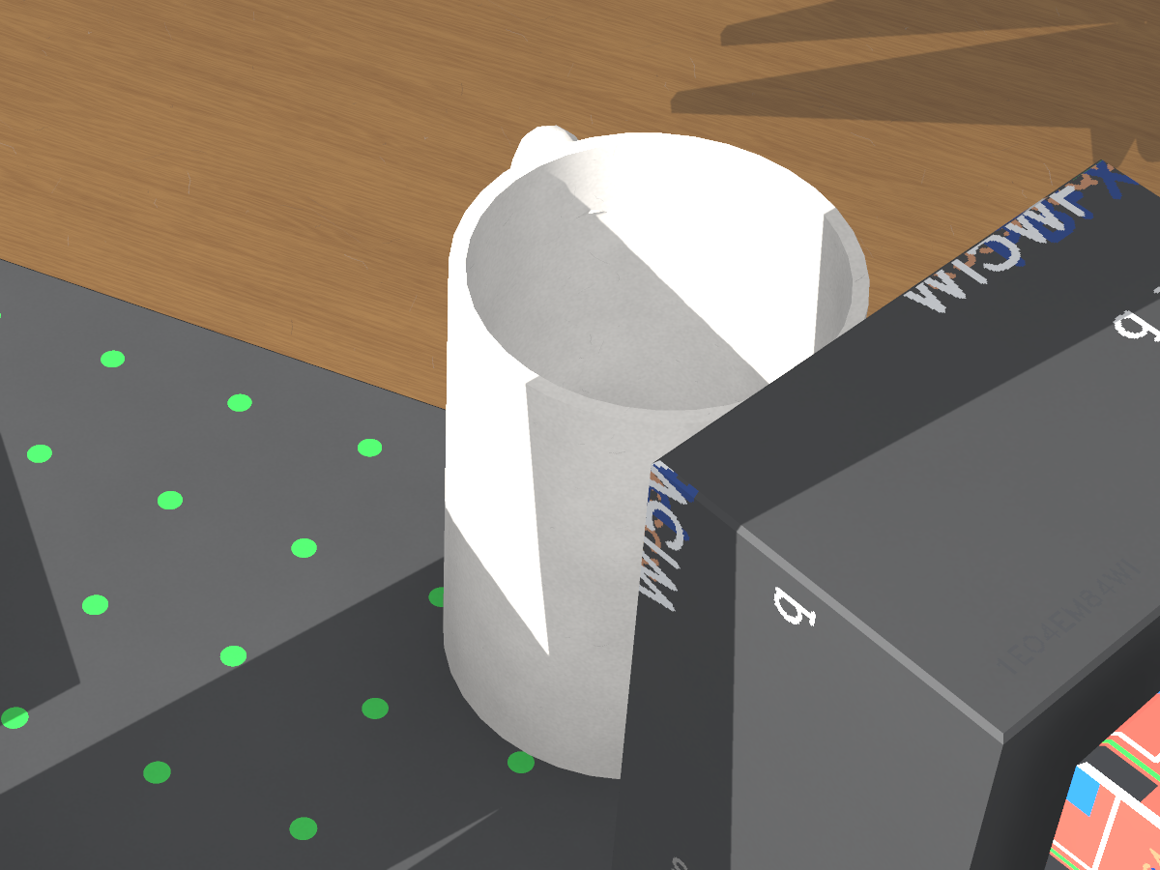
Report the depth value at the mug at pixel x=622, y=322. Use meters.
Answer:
0.531m.
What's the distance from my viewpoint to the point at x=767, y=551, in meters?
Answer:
0.349m.
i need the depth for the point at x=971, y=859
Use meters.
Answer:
0.348m.
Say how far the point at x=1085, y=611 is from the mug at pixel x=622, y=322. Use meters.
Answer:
0.200m.
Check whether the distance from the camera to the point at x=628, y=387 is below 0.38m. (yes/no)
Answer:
No.
